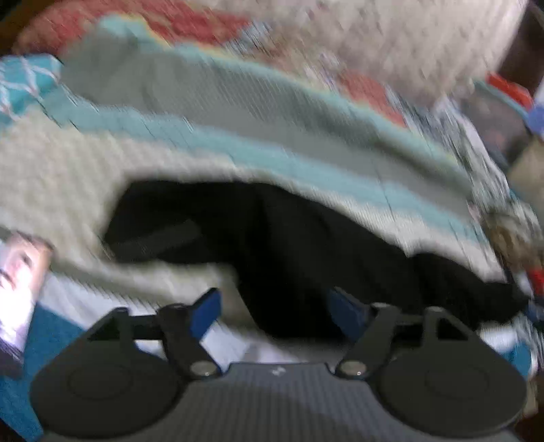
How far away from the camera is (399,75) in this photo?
3.488 feet

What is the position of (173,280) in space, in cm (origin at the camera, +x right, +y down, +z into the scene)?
(-11.6, 5.1, 26.1)

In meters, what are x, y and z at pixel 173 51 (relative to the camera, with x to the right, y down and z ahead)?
(-0.290, -0.506, 0.523)

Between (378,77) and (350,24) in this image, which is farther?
(378,77)

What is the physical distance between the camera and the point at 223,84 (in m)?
0.537

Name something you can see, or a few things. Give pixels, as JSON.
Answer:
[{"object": "black pants", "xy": [306, 245]}, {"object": "zigzag bedspread", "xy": [61, 177]}]

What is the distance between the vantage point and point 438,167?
66.9 cm

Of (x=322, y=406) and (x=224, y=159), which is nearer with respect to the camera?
(x=322, y=406)

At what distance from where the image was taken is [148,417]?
39 mm

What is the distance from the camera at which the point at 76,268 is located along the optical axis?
21.9 centimetres

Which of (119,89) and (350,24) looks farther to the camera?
(350,24)

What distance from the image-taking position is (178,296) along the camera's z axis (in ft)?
0.823

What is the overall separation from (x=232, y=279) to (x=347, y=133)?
1.677ft

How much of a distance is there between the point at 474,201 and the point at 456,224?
232 millimetres

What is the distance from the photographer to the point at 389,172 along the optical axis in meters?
0.628

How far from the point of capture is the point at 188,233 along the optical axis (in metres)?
0.278

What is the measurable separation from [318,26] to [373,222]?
1.046m

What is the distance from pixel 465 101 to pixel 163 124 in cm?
154.7
